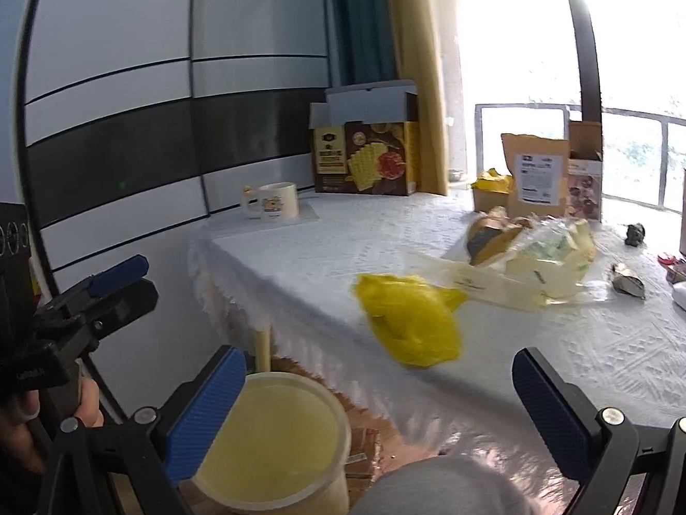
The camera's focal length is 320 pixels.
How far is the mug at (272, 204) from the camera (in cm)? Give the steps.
True size ~ 8.7 cm
Endpoints: (271, 183), (274, 220)
Apparent size = sqrt((274 - 271)**2 + (220 - 183)**2) = 37 px
Distance = focal length * true size / apparent size = 320 * 8.7 / 37 = 75.2 cm
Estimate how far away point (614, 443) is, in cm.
5.0
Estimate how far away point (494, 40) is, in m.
2.023
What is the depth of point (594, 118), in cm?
63.9
